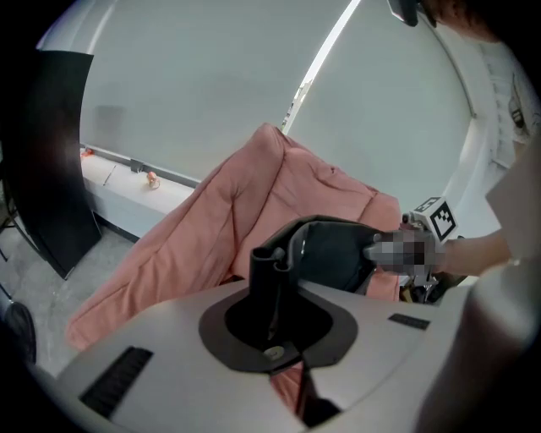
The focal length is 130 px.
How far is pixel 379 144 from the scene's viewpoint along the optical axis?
545mm

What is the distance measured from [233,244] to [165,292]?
20.7 centimetres

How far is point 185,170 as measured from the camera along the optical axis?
60.2cm

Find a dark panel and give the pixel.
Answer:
[51,152]

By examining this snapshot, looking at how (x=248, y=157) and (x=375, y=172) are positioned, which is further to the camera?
(x=375, y=172)

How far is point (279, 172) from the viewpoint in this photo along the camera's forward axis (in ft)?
1.410

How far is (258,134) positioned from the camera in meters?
0.370

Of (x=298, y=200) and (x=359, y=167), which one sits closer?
(x=298, y=200)

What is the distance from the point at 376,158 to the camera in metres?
0.591

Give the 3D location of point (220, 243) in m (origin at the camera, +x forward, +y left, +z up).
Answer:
(0.276, 0.117, -0.063)

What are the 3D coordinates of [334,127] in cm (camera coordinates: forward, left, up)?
(51.7, -30.8, 43.6)

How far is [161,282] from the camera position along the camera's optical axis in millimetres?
146

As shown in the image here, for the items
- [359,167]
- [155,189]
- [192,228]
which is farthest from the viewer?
[359,167]

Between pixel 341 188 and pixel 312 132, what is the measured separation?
13.18 inches

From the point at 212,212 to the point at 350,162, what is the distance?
722mm

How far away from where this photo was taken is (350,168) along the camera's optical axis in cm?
63.1

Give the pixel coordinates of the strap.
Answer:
[269,275]

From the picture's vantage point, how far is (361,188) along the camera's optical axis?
16.26 inches

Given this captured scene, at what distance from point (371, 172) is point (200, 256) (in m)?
0.921
